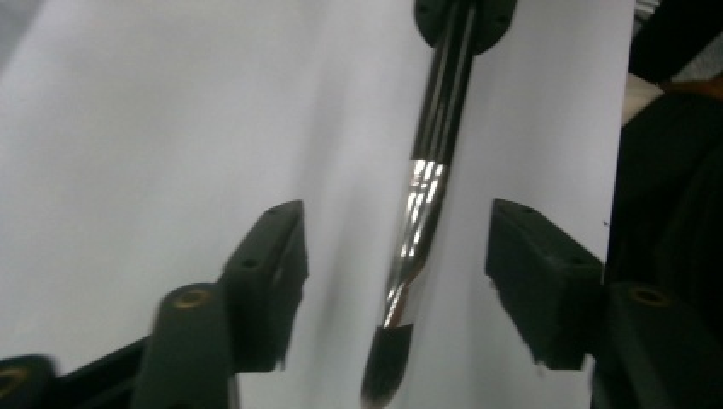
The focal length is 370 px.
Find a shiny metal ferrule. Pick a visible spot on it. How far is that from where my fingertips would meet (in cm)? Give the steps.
Where the fingertips would meet: pixel (393, 229), depth ≈ 11.4 cm
Shiny metal ferrule: pixel (430, 172), depth ≈ 10.3 cm
Ahead = object depth − fingertip depth = 10.3 − 11.4 = -1.1 cm
Right of the fingertips ≈ 0.9 cm
Down from the fingertips ≈ -1.6 cm
Distance = √(ahead² + right² + down²) = √((-1.1)² + 0.9² + (-1.6)²) = 2.1 cm
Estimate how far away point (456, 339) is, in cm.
15.1
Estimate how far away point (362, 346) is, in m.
0.148
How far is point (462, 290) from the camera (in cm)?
15.7
